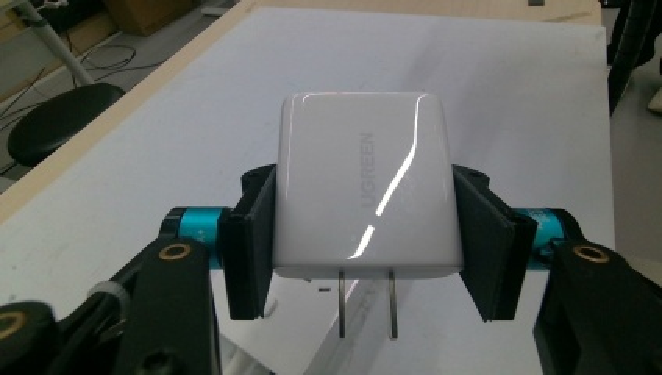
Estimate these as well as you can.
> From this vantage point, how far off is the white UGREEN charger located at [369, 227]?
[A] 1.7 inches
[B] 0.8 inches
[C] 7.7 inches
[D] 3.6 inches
D
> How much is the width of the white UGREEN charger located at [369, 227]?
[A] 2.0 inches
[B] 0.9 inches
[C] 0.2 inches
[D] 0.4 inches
A
